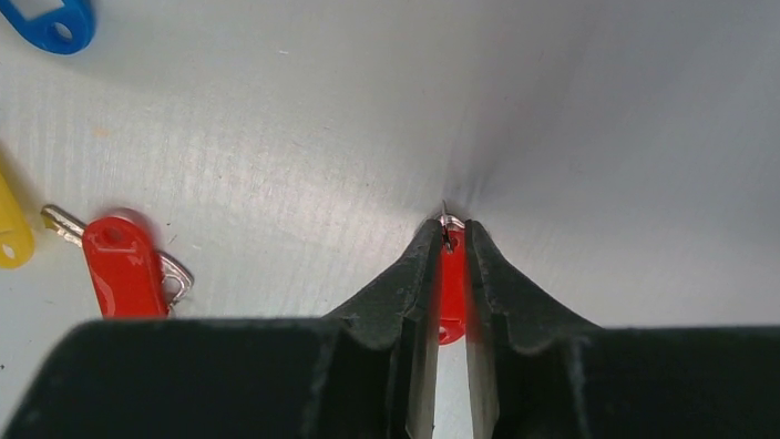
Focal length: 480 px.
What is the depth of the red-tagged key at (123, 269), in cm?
16.2
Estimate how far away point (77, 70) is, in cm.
14.2
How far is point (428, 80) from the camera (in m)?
0.14
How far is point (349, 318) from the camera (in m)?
0.07
